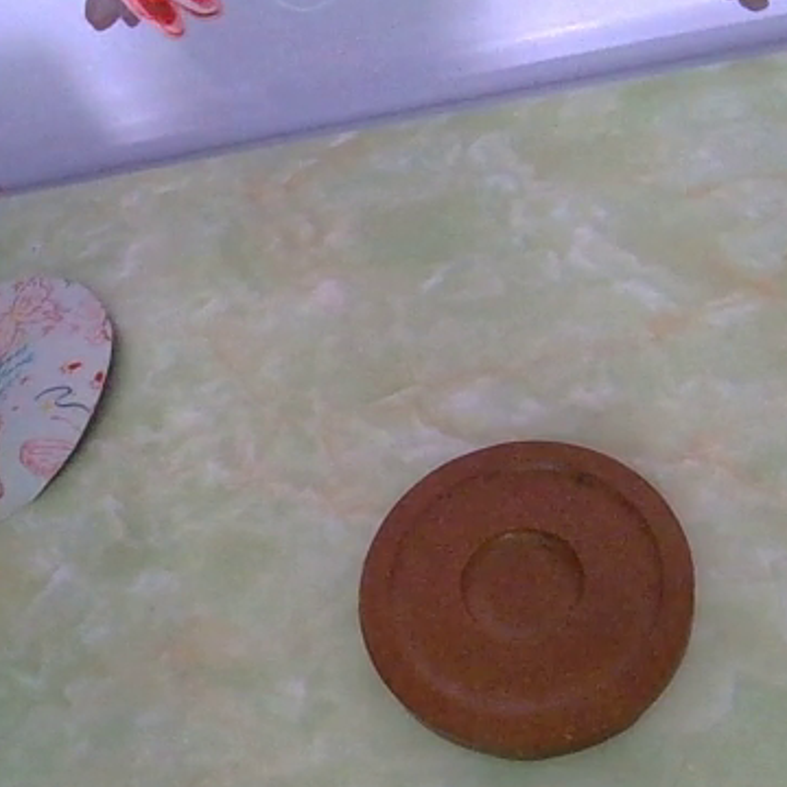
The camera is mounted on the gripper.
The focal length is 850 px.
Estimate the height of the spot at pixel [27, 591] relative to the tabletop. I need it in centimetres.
0.0 centimeters

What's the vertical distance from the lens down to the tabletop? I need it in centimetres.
26.1 centimeters

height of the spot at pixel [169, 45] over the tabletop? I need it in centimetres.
4.5 centimeters

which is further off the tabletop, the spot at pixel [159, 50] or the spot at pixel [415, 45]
the spot at pixel [159, 50]

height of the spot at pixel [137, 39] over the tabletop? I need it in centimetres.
5.2 centimeters

